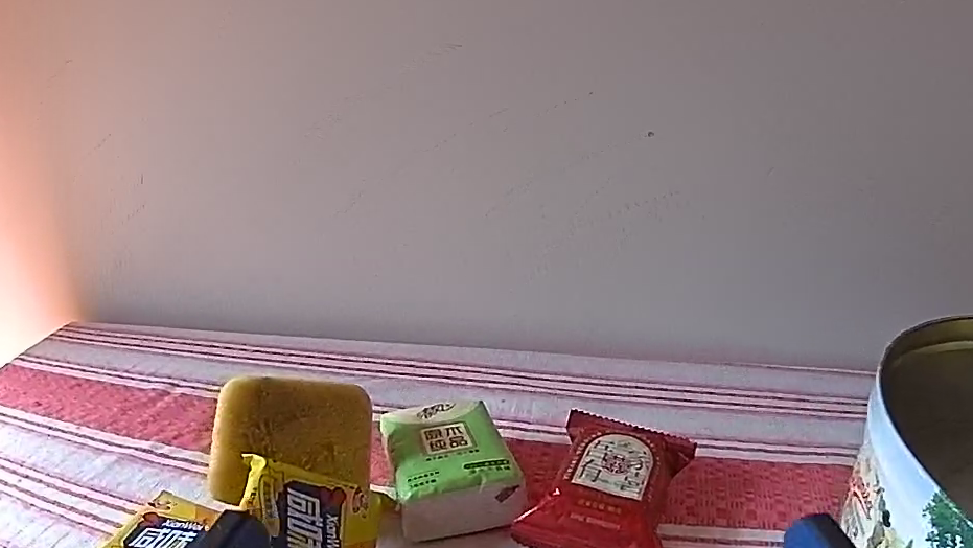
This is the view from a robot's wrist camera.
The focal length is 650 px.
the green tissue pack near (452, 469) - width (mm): 48
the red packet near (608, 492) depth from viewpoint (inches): 9.2
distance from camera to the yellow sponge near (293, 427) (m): 0.239
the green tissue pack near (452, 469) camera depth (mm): 243
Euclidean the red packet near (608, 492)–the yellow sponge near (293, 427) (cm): 12.4
